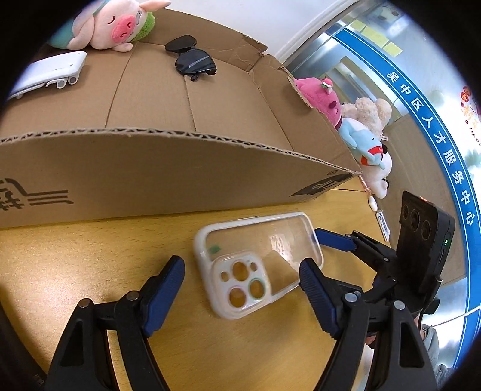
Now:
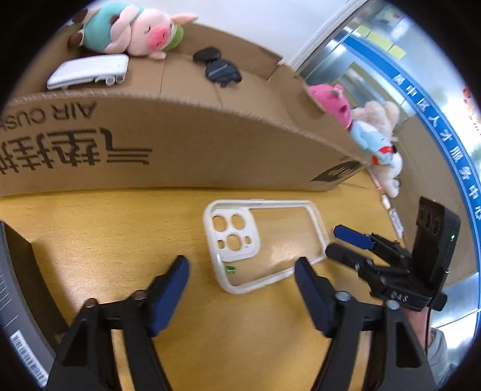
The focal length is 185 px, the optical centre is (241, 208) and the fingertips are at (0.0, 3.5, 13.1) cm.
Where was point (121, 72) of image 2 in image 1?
[73, 73]
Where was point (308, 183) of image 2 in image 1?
[290, 197]
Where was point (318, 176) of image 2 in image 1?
[302, 189]
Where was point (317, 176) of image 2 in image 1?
[300, 189]
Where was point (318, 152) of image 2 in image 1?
[305, 168]
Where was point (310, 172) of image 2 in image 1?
[294, 186]
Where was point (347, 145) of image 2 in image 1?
[335, 151]
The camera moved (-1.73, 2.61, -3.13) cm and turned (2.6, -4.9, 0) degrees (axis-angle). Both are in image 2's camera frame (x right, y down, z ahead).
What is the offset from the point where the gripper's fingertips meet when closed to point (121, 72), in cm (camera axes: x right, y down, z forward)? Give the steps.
In image 1: (73, 73)
Lens distortion: too large to triangulate
Depth ~ 12.8 cm
Right of the camera ~ -13.1 cm
Down from the camera ~ -14.8 cm
From the fingertips = (right, down, depth) - fingertips = (-13.1, -14.8, 12.8) - (0.0, 3.5, 13.1) = (-13.1, -18.3, -0.3) cm
Between the fingers? no
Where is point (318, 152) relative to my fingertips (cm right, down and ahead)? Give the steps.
In image 1: (305, 168)
Lens distortion: too large to triangulate
Depth ~ 13.4 cm
Right of the camera ~ 6.2 cm
Down from the camera ~ -4.4 cm
From the fingertips = (right, down, depth) - fingertips = (6.2, -4.4, 13.4) - (0.0, 3.5, 13.1) = (6.2, -7.9, 0.3) cm
Between the fingers? no
